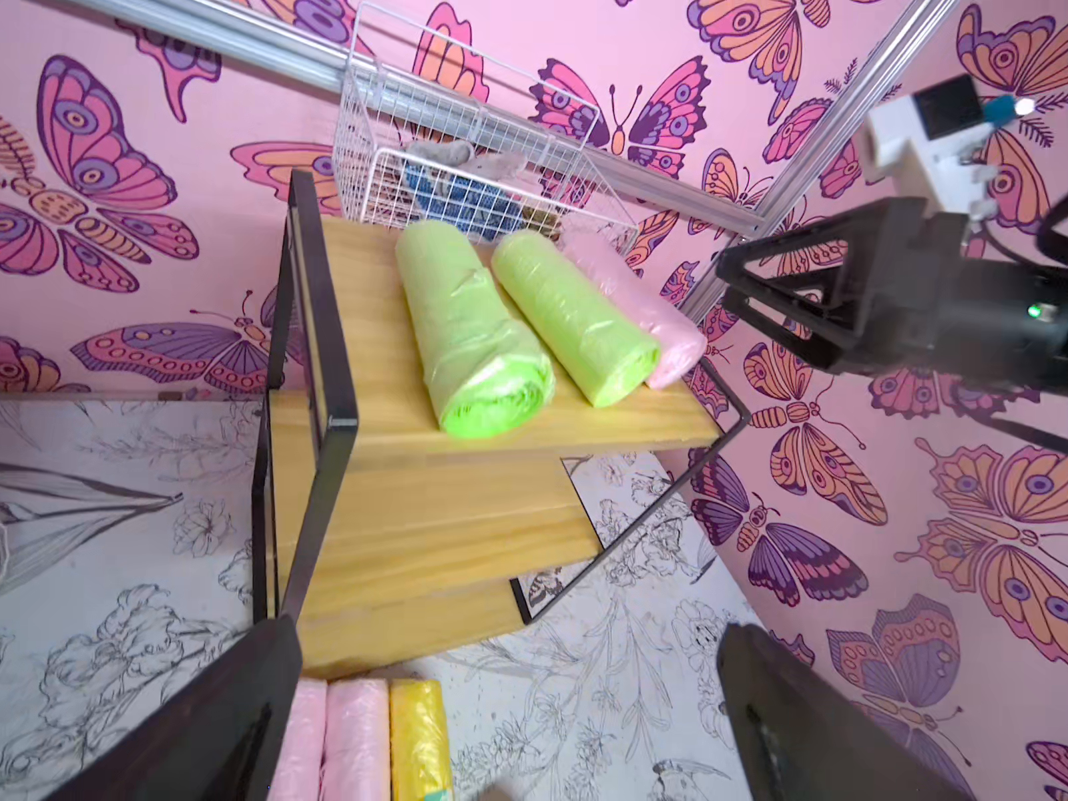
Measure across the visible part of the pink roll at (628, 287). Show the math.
True size ~ 13.7 cm
Edge pixels: (592, 231), (684, 373)
Apparent size = sqrt((684 - 592)**2 + (373 - 231)**2) = 169 px
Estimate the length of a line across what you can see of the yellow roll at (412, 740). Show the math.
True size ~ 4.8 cm
Edge pixels: (391, 741), (447, 739)
Apparent size = sqrt((447 - 391)**2 + (741 - 739)**2) = 56 px
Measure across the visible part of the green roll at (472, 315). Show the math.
True size ~ 12.9 cm
Edge pixels: (444, 222), (506, 430)
Apparent size = sqrt((506 - 444)**2 + (430 - 222)**2) = 217 px
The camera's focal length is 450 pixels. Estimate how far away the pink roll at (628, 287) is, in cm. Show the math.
Depth = focal length * true size / apparent size = 450 * 13.7 / 169 = 36.5 cm
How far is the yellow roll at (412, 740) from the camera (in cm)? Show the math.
Depth = focal length * true size / apparent size = 450 * 4.8 / 56 = 38.6 cm
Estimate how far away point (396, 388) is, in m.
0.235
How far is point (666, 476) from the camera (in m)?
0.878
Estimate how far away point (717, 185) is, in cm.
68.9
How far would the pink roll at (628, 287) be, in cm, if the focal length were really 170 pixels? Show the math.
Depth = focal length * true size / apparent size = 170 * 13.7 / 169 = 13.8 cm
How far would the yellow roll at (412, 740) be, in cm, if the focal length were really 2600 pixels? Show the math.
Depth = focal length * true size / apparent size = 2600 * 4.8 / 56 = 222.9 cm
